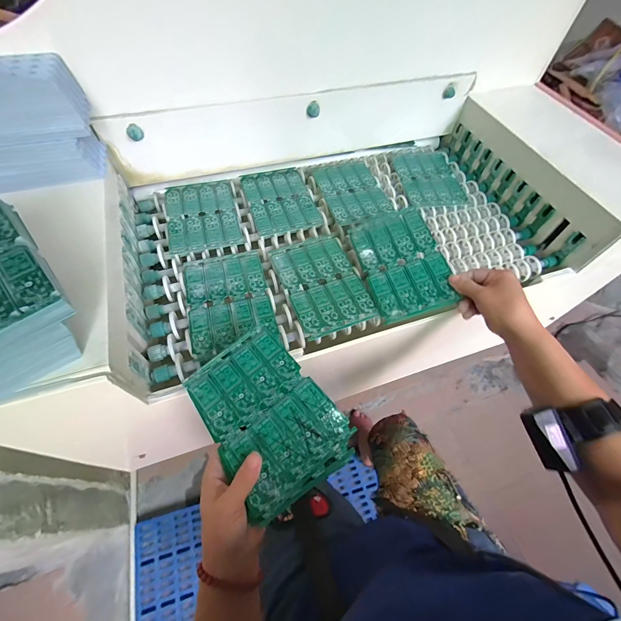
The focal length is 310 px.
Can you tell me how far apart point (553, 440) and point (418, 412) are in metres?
1.093

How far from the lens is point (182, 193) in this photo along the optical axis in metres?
0.593

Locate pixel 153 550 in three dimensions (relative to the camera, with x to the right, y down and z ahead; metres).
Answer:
(-0.540, 0.826, 1.085)

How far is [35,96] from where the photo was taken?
0.370m

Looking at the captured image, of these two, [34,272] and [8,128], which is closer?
[34,272]

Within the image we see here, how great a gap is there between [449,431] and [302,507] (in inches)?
40.34

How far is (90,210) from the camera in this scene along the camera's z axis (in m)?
0.430

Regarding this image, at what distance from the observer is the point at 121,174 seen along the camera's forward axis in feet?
1.814

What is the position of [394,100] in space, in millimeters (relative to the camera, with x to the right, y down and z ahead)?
(175, -436, 654)

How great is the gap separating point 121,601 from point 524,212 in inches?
63.71

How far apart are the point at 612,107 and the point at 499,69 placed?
1838mm

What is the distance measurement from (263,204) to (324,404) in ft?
1.288

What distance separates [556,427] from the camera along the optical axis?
35.5cm

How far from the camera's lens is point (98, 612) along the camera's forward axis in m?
1.032

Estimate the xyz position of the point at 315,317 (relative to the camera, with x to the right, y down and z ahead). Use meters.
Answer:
(0.008, 0.010, 0.461)

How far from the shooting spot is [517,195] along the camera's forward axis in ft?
2.046

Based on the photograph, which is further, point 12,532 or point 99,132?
point 12,532

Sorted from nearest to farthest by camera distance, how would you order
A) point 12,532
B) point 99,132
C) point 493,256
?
1. point 99,132
2. point 493,256
3. point 12,532

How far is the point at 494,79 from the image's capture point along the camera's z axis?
749 millimetres

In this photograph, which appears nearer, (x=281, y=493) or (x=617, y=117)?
(x=281, y=493)

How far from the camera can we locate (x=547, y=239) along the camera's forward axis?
0.594 m

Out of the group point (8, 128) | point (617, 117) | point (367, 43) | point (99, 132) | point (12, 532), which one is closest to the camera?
point (8, 128)

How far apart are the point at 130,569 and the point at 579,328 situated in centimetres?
223.5
